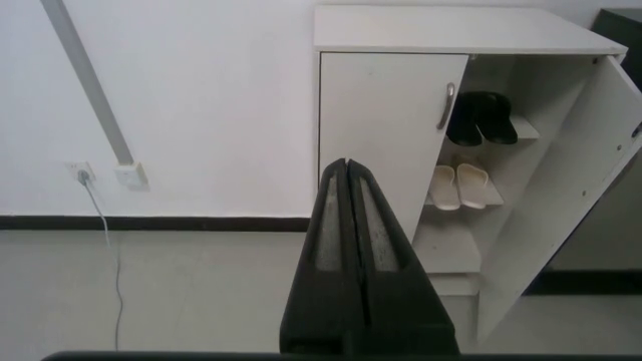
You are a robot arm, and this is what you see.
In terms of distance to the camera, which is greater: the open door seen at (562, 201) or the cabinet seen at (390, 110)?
The open door

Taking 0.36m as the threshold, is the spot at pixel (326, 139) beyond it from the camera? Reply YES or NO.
YES

